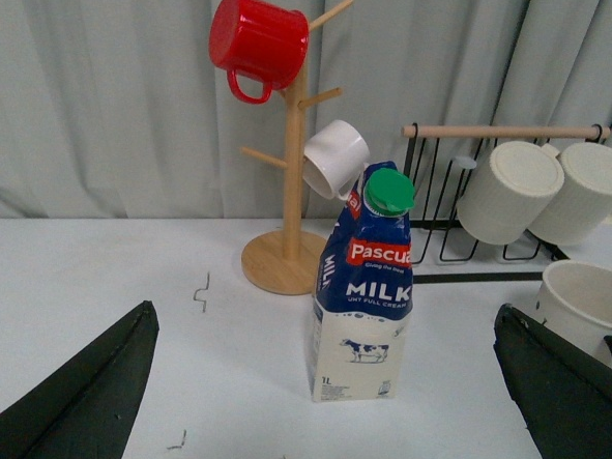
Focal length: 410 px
[request] From this camera angle, which side of the cup near [576, 294] should you avoid searching to find the milk near [362, 296]: right or left?
[reply] Right.
[request] If the gripper were directly over the cup near [576, 294] but should be over the milk near [362, 296], which way should it shift to correct the error, right or left?
[reply] Left.
